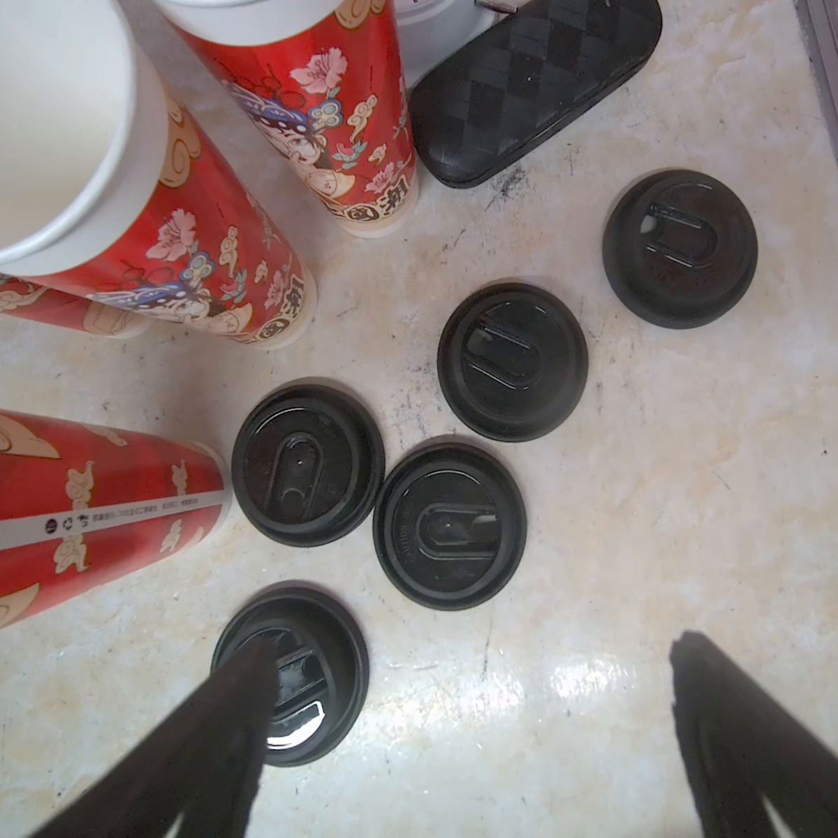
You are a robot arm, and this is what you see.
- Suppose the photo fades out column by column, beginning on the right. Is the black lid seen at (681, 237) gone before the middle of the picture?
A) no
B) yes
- B
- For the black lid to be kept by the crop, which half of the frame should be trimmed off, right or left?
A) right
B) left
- B
